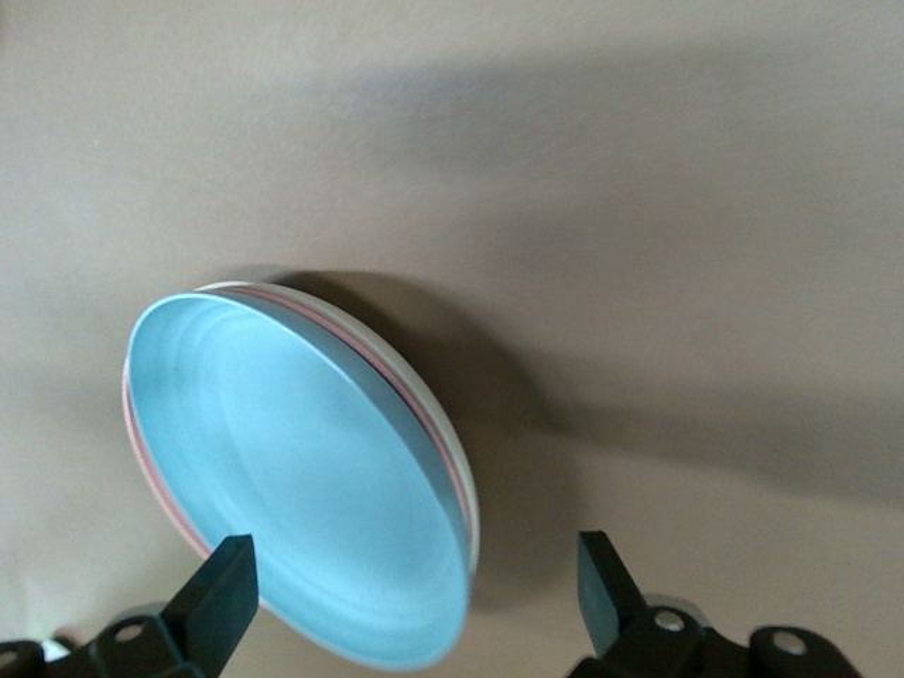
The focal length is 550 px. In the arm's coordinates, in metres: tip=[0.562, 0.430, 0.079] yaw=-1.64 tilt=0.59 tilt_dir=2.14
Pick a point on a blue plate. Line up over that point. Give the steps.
Blue plate: at (277, 438)
Going straight down, the gripper lands at: (517, 411)
Gap right in the image ≈ -0.118 m
Gap up in the image ≈ -0.037 m
Image right, in the arm's axes = (cos(yaw), sin(yaw)) = (cos(-1.64), sin(-1.64)) = (-0.069, -0.998)
Image up, in the arm's axes = (-sin(yaw), cos(yaw)) = (0.998, -0.069)
Move = gap right · image right + gap up · image up = -0.118 · (-0.069, -0.998) + (-0.037) · (0.998, -0.069) = (-0.029, 0.120) m
Target = tip + move = (0.562, 0.430) + (-0.029, 0.120) = (0.533, 0.550) m
Length of the move = √((-0.029)² + 0.120²) = 0.123 m
Lined up before the move (within 0.02 m)? 0.123 ≥ 0.02, so no
